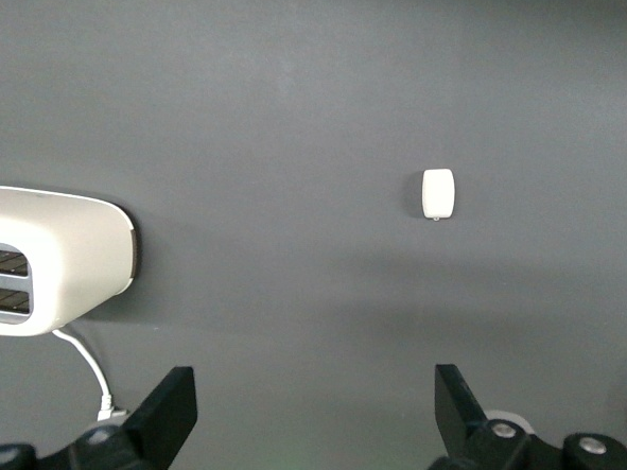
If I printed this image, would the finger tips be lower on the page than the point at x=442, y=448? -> No.
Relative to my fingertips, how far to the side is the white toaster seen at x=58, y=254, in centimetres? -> Probably 28.0 cm to the left.
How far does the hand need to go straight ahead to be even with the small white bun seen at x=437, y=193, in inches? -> It's 14.1 in.
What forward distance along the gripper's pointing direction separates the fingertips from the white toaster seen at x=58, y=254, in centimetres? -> Something like 25.4 cm.
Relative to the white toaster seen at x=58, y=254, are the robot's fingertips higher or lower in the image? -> In the image, the robot's fingertips appear lower than the white toaster seen at x=58, y=254.
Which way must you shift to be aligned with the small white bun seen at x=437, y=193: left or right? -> I'd say right.
